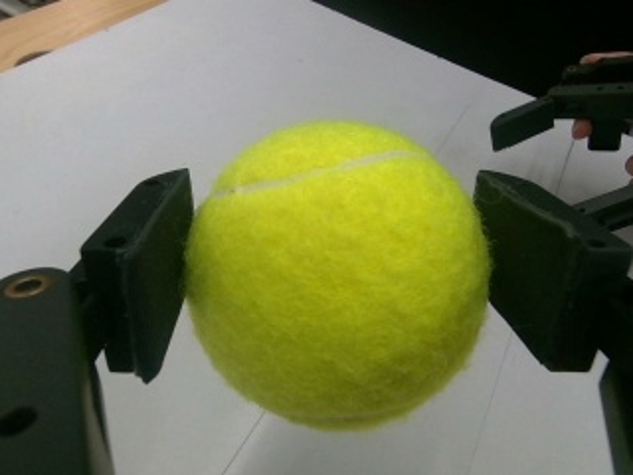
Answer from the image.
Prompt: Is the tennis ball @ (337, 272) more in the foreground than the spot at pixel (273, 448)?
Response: Yes.

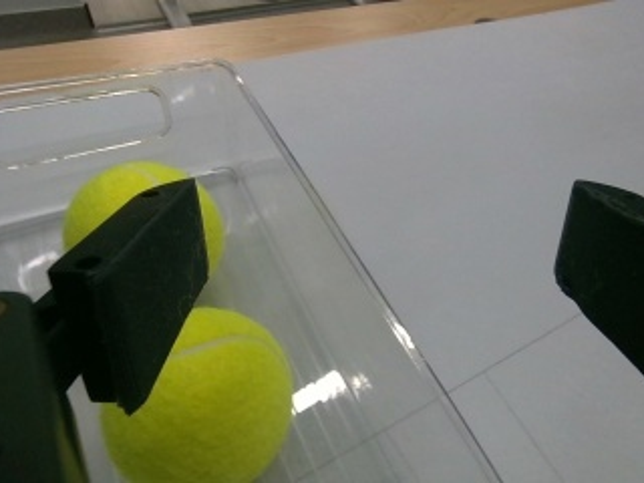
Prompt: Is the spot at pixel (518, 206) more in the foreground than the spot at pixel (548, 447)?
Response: No.

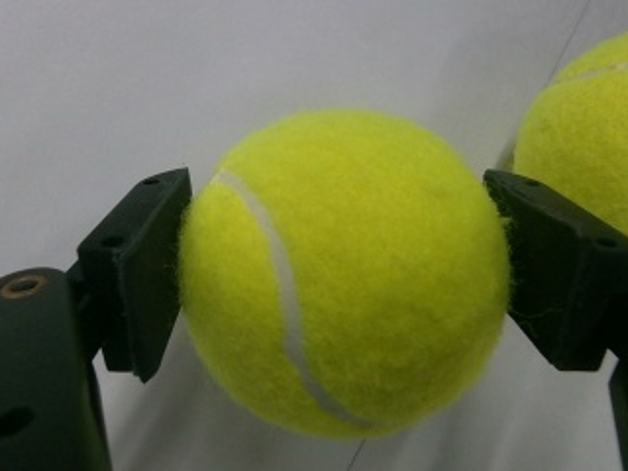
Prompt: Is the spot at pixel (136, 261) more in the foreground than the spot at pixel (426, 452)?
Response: Yes.

